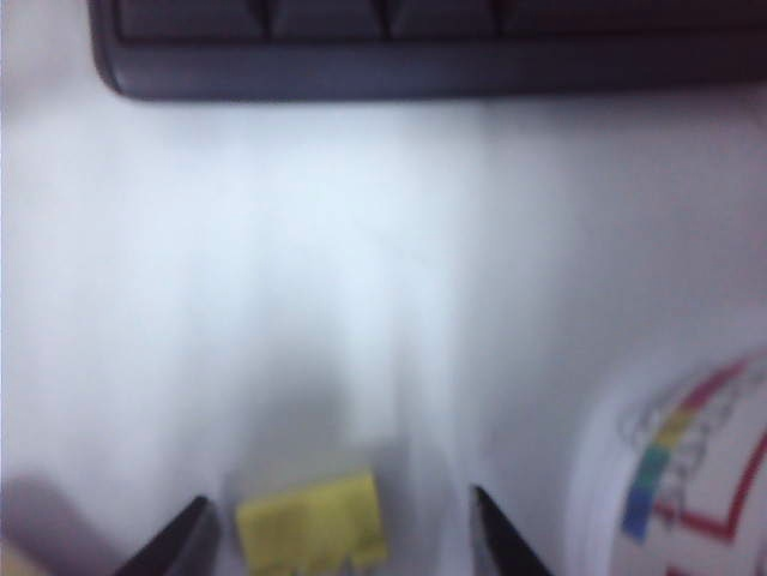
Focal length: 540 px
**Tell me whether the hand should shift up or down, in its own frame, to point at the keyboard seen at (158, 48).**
up

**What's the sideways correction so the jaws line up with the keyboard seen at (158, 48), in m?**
0.037 m left

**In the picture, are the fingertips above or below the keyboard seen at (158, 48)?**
below

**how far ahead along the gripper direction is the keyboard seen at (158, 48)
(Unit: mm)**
51 mm

